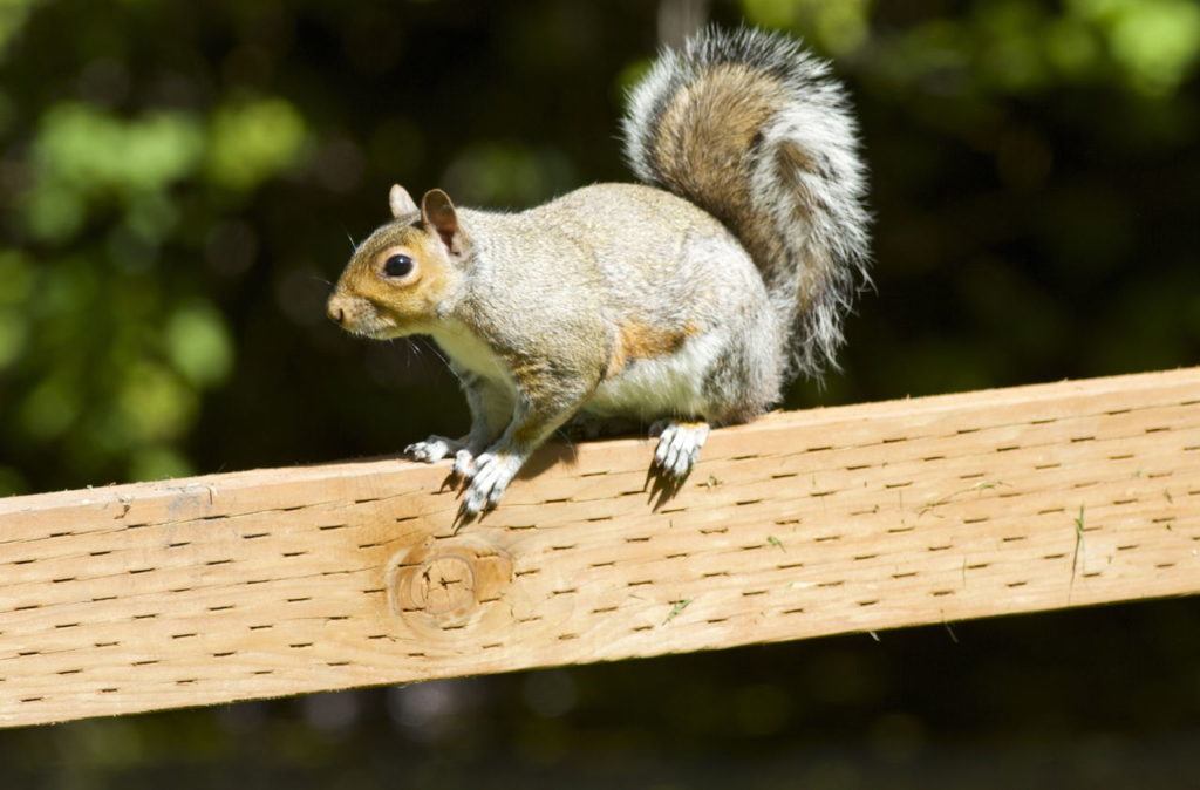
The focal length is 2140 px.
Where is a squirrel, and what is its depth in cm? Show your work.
Location: (639, 267)
Endpoints: (408, 450), (854, 148)
Size in the image = sqrt((854 - 408)^2 + (450 - 148)^2) = 539 px
Real size: about 22.9 cm
Distance = focal length * real size / size in the image = 2140 * 22.9 / 539 = 90.9 cm
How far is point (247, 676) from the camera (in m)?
0.720
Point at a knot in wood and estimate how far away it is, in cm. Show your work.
Location: (447, 583)
Endpoints: (388, 598), (511, 564)
Size in the image = sqrt((511 - 388)^2 + (598 - 564)^2) = 128 px
Real size: about 4.4 cm
Distance = focal length * real size / size in the image = 2140 * 4.4 / 128 = 73.6 cm
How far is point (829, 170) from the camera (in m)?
0.953
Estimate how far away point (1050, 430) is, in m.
0.766
